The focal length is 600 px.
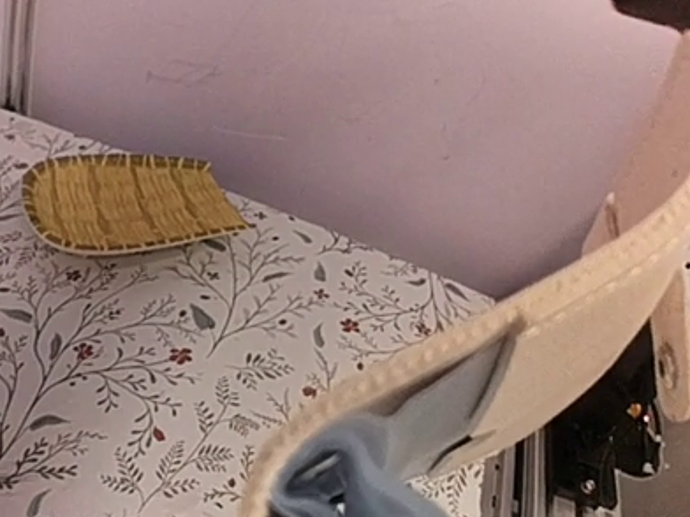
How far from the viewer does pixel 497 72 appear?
0.607 meters

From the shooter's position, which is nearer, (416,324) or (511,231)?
(416,324)

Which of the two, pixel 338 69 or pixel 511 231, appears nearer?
pixel 338 69

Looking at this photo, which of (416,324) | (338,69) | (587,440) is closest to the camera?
(587,440)

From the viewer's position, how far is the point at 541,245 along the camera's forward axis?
2.256 ft

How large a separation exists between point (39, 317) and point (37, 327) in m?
0.013

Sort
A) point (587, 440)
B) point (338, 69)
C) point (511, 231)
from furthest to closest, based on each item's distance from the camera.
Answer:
point (511, 231) > point (338, 69) > point (587, 440)

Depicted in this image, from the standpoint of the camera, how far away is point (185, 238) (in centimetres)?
52.0

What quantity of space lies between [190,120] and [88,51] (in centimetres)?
16.9

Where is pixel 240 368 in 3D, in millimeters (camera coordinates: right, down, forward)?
(-81, 86, 458)

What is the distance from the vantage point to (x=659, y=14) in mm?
141

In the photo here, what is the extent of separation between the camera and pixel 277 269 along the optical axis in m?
0.579

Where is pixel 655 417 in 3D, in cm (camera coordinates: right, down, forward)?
(32.9, 16.1, 55.9)

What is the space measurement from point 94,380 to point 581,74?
54.9cm

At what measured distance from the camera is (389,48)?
2.039 ft

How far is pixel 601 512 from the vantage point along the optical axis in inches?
17.33

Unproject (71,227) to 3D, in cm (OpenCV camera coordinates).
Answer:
(-25.3, -3.1, 51.5)

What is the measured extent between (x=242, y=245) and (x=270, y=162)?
161 millimetres

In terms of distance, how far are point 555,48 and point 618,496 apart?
1.444 ft

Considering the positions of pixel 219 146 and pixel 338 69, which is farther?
pixel 219 146

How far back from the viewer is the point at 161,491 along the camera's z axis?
0.347m

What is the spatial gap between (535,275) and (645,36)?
30.9 centimetres

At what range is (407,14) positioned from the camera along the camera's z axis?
1.962 feet
